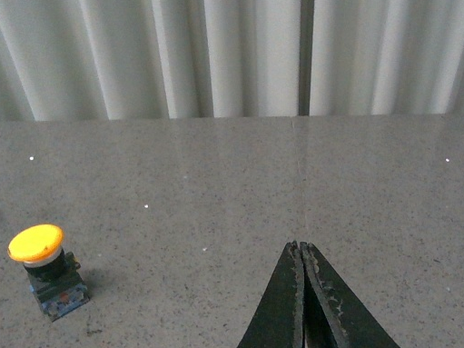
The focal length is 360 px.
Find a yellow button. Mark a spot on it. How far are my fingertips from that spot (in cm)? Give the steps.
Where the fingertips would meet: pixel (285, 253), depth ≈ 10.0 cm
Yellow button: pixel (35, 243), depth ≈ 27.9 cm
Forward = object depth - fingertip depth = 27.9 - 10.0 = 17.9 cm
Right of the fingertips ≈ -18.0 cm
Down from the fingertips ≈ 3.3 cm
Straight-line distance = √(forward² + right² + down²) = √(17.9² + (-18.0)² + 3.3²) = 25.6 cm
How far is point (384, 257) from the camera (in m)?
0.364
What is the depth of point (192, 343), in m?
0.287
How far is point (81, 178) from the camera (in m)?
0.498
